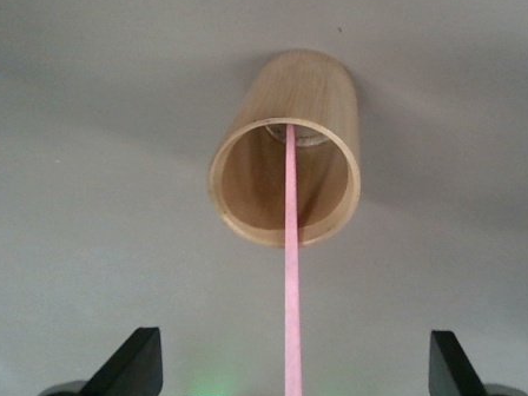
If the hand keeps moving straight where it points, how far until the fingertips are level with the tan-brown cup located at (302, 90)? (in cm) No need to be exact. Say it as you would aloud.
Ten centimetres.
